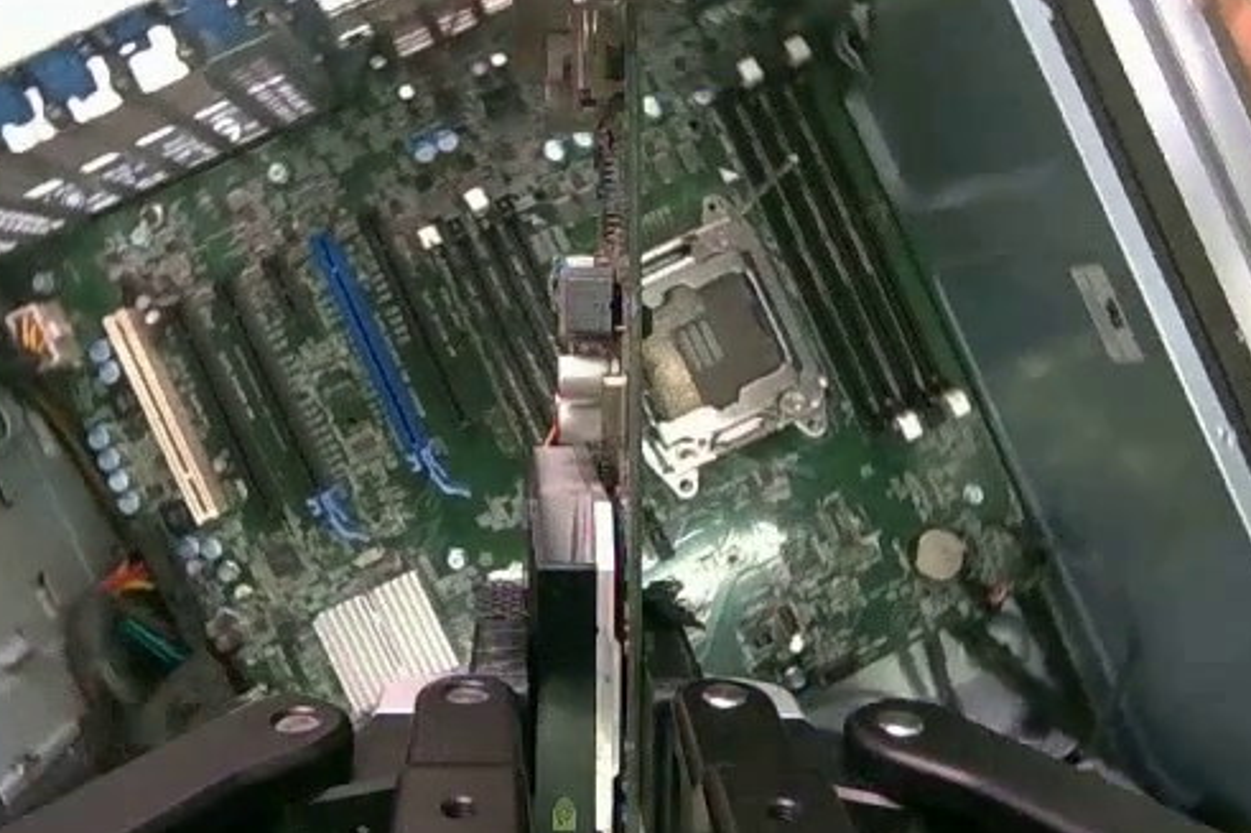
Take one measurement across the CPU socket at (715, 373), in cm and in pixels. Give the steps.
Real size ≈ 8.3 cm
Endpoints: (656, 248), (748, 442)
Apparent size = √((748 - 656)² + (442 - 248)²) = 215 px
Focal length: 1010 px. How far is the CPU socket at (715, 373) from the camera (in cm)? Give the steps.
Depth = focal length × real size / apparent size = 1010 × 8.3 / 215 = 39.0 cm
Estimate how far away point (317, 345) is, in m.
0.389
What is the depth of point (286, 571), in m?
0.388
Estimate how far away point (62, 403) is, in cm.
38.3
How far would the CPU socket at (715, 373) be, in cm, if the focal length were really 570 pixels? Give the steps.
Depth = focal length × real size / apparent size = 570 × 8.3 / 215 = 22.0 cm
